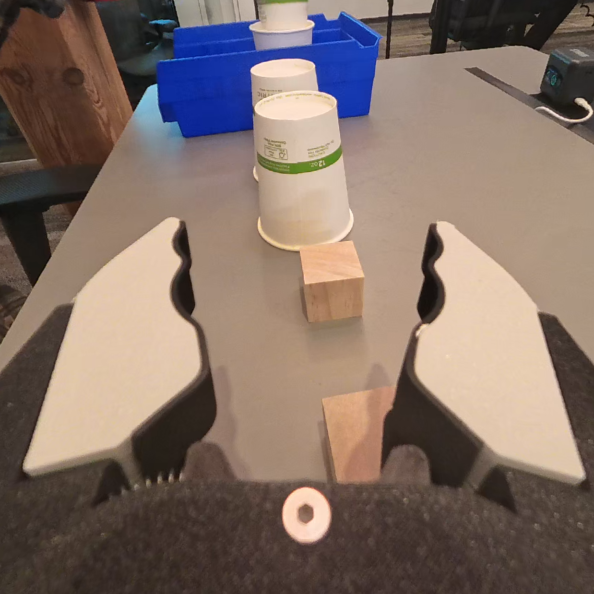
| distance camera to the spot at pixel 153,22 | 7.3 feet |
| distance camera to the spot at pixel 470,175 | 1.3 feet |
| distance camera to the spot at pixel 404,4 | 14.0 feet |
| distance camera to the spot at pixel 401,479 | 0.2 feet |
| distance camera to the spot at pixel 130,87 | 6.4 feet |
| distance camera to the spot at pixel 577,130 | 1.5 feet |
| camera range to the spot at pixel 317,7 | 13.8 feet |
